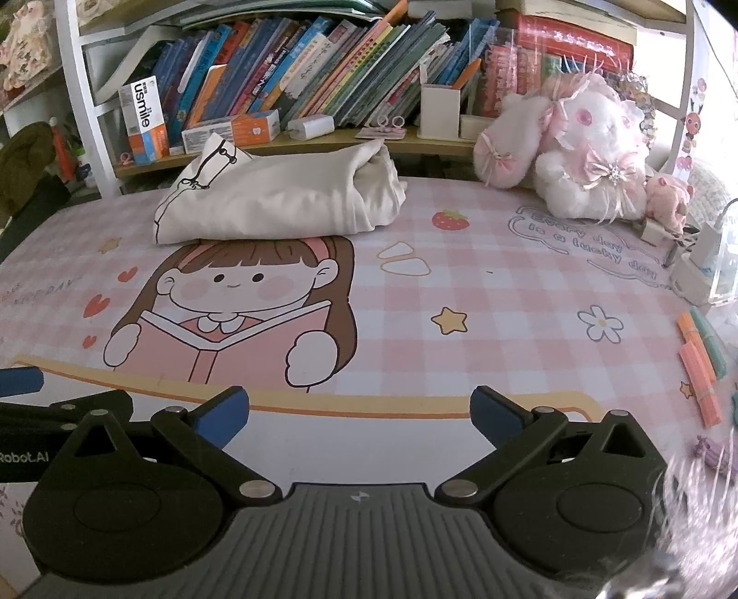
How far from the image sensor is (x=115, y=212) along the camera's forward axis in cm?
41.8

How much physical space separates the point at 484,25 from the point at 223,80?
1.259ft

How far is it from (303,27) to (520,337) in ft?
1.490

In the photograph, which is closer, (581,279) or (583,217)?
(581,279)

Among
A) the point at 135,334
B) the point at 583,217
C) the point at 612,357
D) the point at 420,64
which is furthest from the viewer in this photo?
the point at 420,64

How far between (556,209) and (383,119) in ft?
0.877

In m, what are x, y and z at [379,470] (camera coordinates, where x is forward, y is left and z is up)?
(0.159, -0.011, -0.081)

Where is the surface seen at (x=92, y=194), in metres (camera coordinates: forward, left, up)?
(0.510, 0.527, 0.225)

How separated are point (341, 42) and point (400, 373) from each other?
45.1cm

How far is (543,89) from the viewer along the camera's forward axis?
30.4 centimetres

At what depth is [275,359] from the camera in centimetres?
21.3

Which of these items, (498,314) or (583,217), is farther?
(583,217)

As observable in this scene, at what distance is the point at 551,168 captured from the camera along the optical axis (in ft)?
0.982

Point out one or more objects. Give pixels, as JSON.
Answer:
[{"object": "clear box", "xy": [714, 264]}]

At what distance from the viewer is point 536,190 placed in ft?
1.139

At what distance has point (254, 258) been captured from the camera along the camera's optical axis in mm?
294

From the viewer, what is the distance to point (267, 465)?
16.0cm

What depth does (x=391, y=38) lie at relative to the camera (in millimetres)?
359
